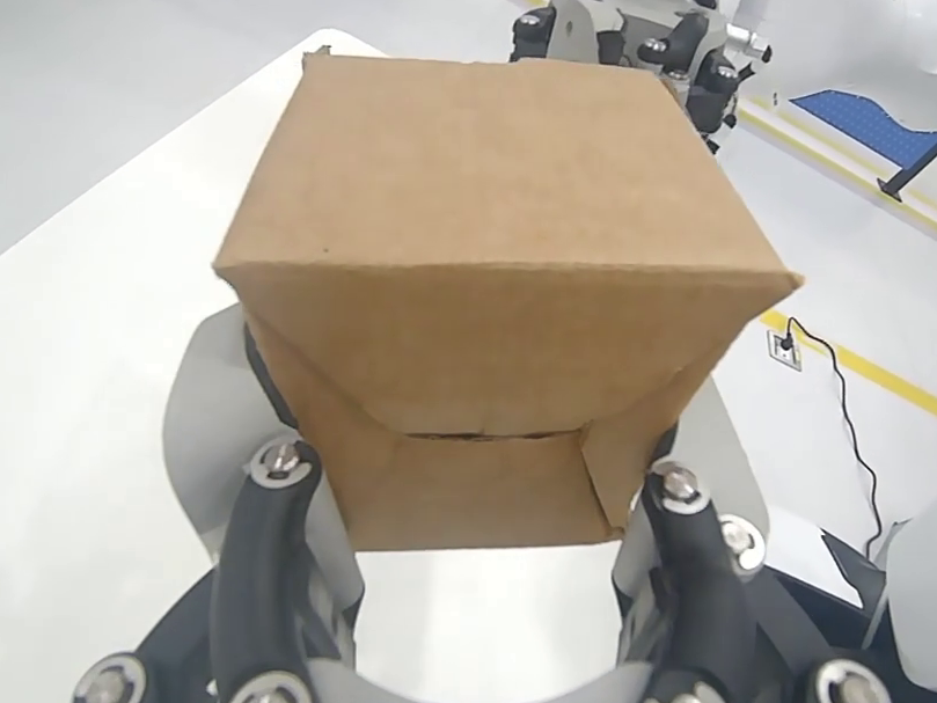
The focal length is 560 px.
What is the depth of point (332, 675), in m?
0.063
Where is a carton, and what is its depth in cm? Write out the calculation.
Pixel: (491, 235)
Endpoints: (239, 298), (758, 315)
Span in pixels = √((758 - 239)² + (315 - 298)²) = 519 px
True span ≈ 6.6 cm
Depth = focal length × true span / span in pixels = 560 × 6.6 / 519 = 7.1 cm
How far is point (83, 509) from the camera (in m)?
0.301
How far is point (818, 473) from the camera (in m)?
1.482
